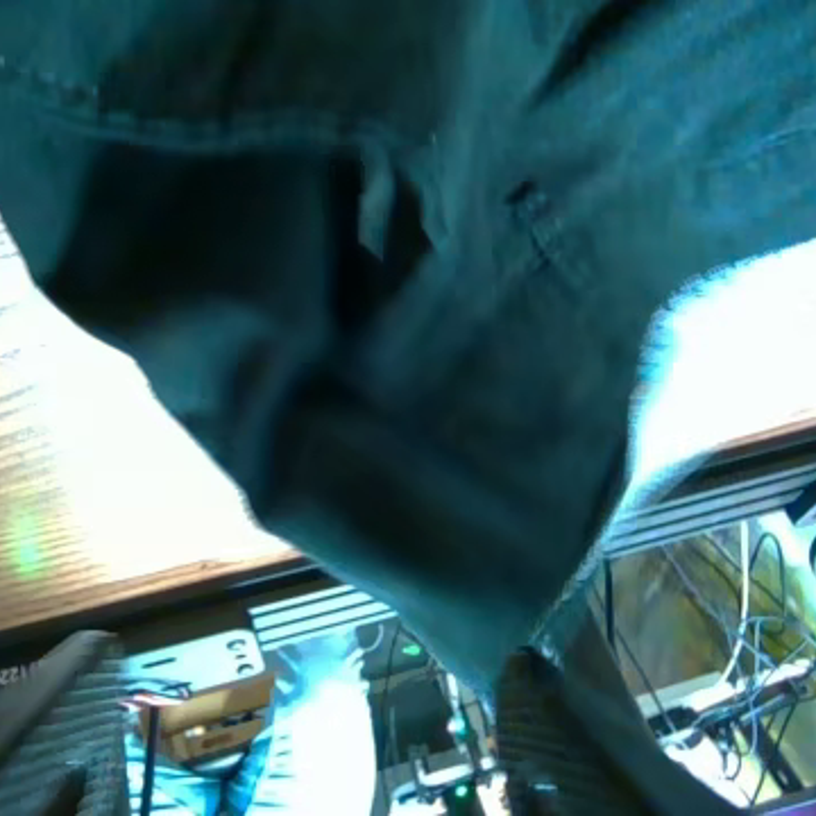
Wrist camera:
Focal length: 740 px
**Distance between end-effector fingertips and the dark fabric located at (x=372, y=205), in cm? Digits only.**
11.1

